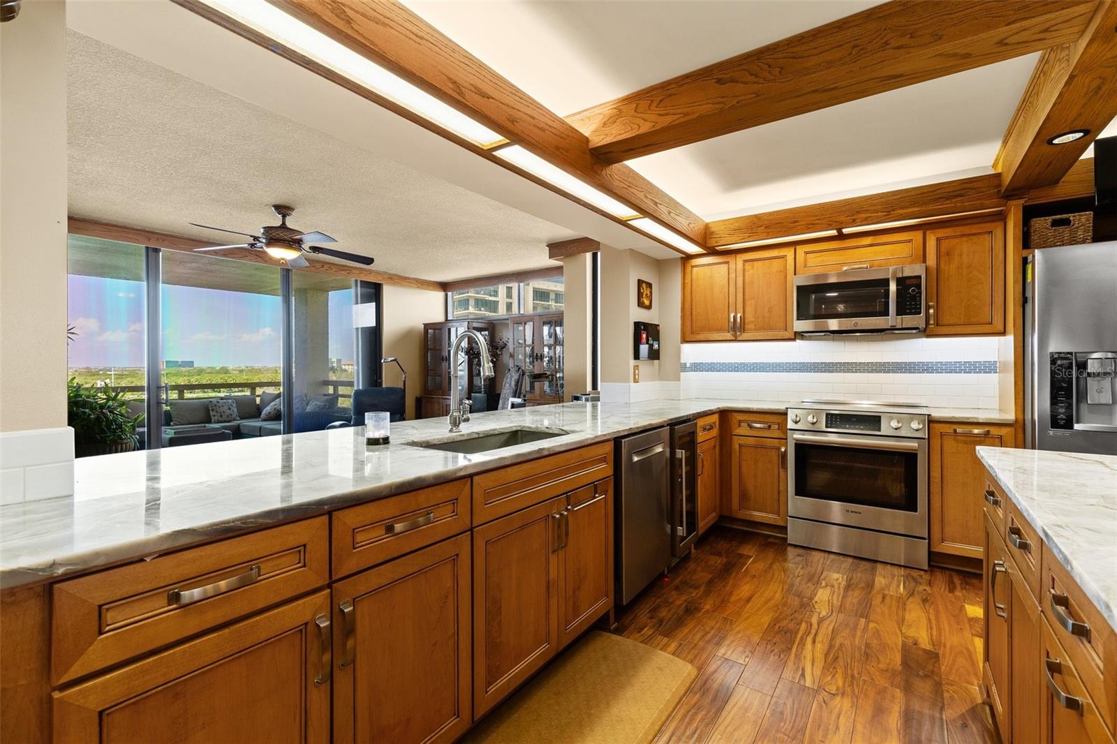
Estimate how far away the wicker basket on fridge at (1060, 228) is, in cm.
280.7
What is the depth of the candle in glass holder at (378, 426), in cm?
196.9
